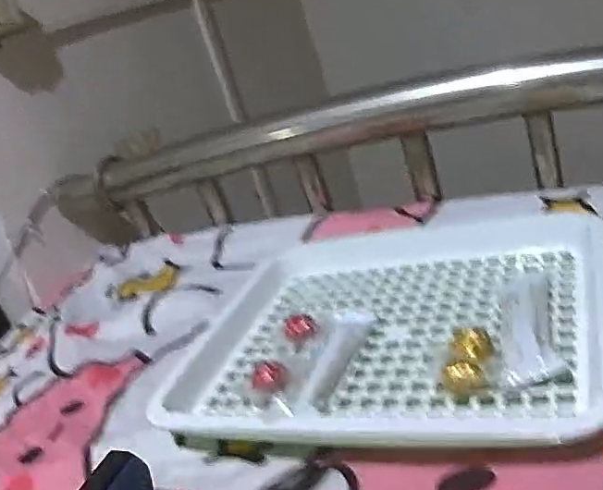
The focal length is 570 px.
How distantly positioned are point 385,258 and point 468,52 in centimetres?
120.3

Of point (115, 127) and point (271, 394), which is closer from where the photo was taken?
point (271, 394)

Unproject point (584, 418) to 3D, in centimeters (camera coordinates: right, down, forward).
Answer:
(13.8, 8.4, 24.5)

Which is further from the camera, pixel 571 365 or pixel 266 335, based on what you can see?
pixel 266 335

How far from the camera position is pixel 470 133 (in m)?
1.589

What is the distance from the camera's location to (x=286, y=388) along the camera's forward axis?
38.0cm

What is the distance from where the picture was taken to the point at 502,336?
35.3cm

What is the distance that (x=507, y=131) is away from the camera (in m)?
1.542

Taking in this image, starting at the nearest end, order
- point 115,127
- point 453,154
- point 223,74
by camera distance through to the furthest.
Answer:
1. point 115,127
2. point 223,74
3. point 453,154

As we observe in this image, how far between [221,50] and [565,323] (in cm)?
108.5

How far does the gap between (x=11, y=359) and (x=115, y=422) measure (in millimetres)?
259

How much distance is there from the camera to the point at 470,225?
1.584ft

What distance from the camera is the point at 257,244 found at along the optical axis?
0.683 meters

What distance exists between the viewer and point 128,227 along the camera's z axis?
96.9 centimetres

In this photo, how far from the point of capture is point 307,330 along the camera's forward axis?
1.426 feet

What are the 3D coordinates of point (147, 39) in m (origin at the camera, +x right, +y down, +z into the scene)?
(-0.309, -0.405, 1.044)

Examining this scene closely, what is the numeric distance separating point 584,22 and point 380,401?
1.399 meters

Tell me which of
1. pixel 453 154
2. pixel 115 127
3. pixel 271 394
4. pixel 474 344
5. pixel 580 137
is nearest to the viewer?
pixel 474 344

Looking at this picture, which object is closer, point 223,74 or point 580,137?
point 223,74

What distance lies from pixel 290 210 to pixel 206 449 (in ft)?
3.609

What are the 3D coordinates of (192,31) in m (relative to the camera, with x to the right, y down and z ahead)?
(-0.245, -0.465, 1.170)

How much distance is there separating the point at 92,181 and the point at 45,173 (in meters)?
0.094

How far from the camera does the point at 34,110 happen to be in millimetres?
804
